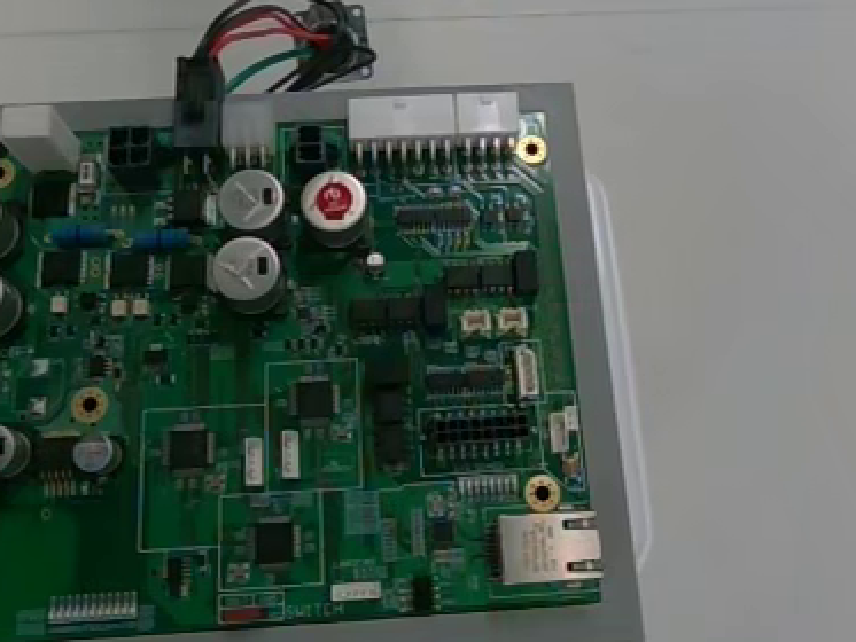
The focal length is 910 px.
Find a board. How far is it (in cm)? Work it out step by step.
Position in the image: (423, 409)
Endpoints: (226, 154), (257, 625)
Size in pixels = √((257 − 226)² + (625 − 154)²) = 472 px
Actual size ≈ 13.0 cm
Distance = focal length × actual size / size in pixels = 910 × 13.0 / 472 = 25.1 cm
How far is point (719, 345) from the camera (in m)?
0.396
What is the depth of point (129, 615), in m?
0.227
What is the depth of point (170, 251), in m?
0.258
